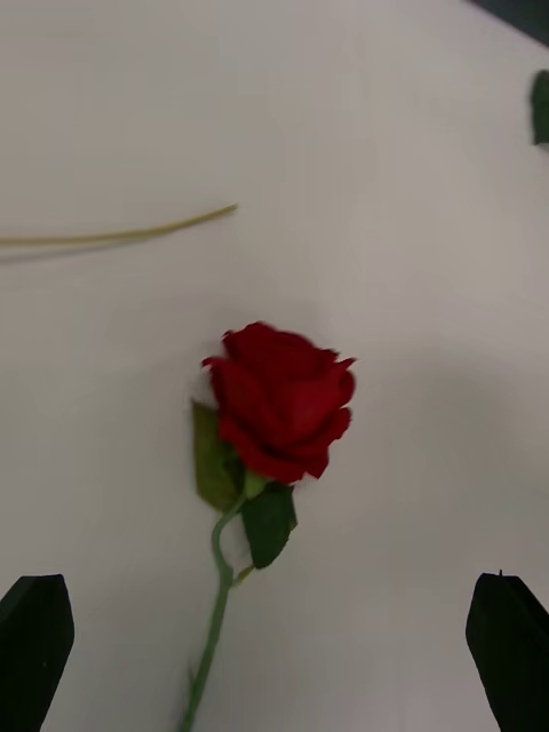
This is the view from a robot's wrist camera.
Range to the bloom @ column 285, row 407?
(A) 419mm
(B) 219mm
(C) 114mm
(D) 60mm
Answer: B
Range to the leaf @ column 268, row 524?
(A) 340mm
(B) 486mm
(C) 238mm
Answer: C
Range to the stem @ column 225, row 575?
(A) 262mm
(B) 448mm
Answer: A
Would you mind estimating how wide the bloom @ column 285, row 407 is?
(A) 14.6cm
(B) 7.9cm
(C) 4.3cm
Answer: B
